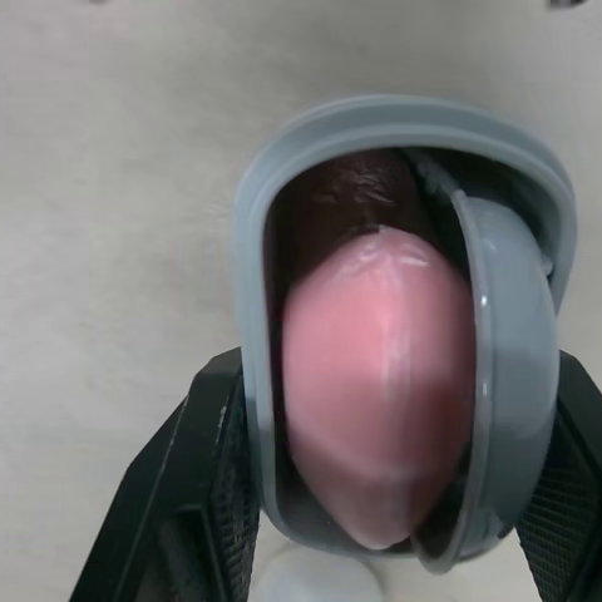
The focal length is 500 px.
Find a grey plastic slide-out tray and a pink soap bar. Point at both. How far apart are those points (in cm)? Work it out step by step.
Grey plastic slide-out tray: at (482, 168), depth ~ 6.8 cm
Pink soap bar: at (378, 329), depth ~ 5.8 cm
Offset across the image ~ 2.6 cm
Depth offset = 6.8 - 5.8 = 1.0 cm
Distance = sqrt(offset across the image**2 + depth offset**2) = sqrt(2.6**2 + 1.0**2) = 2.8 cm
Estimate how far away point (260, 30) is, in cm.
13.1
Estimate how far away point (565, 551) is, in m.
0.06
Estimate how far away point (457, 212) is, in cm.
6.1
